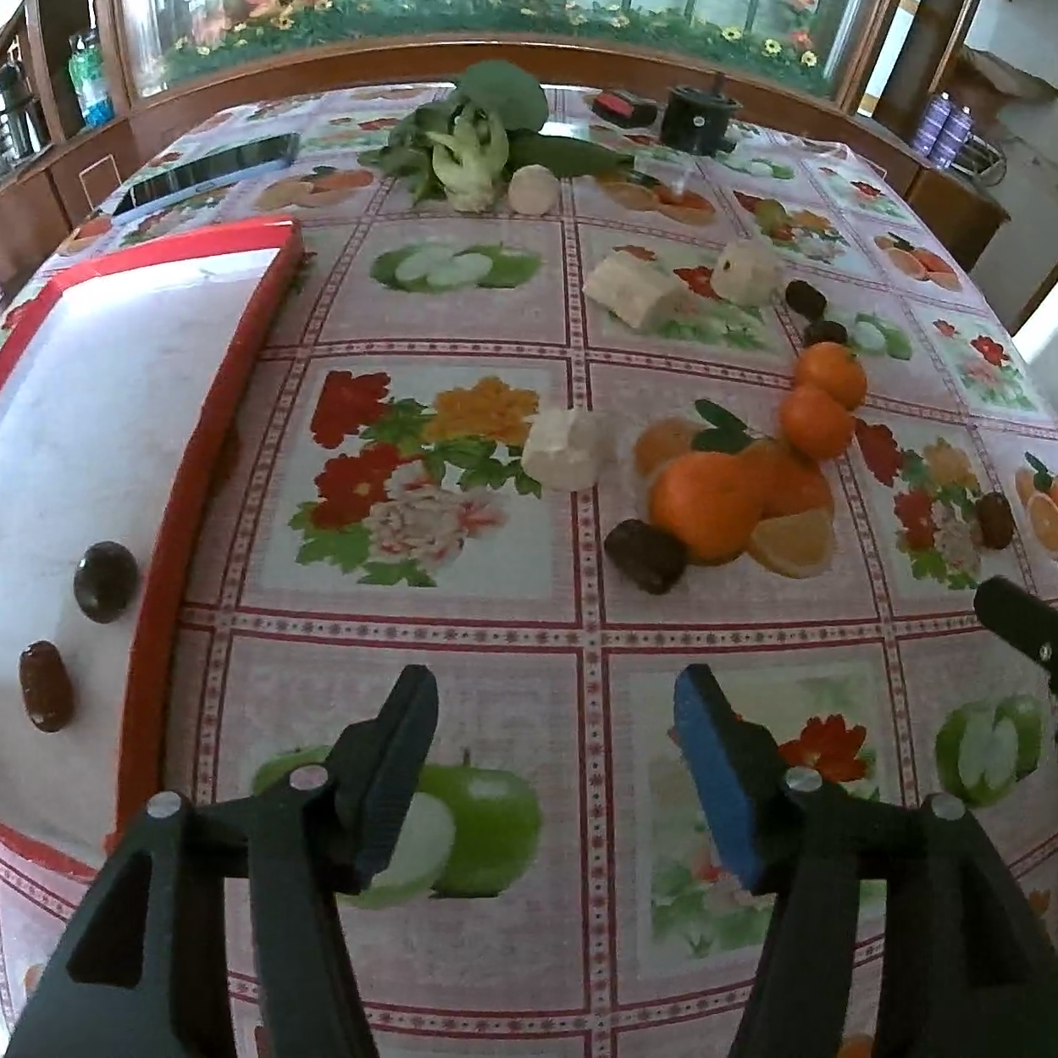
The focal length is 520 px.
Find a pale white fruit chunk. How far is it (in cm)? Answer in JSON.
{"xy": [568, 440], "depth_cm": 16.3}
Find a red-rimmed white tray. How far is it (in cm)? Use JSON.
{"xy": [145, 394], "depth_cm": 18.0}
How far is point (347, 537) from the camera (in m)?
0.165
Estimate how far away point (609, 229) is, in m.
0.269
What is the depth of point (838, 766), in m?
0.149
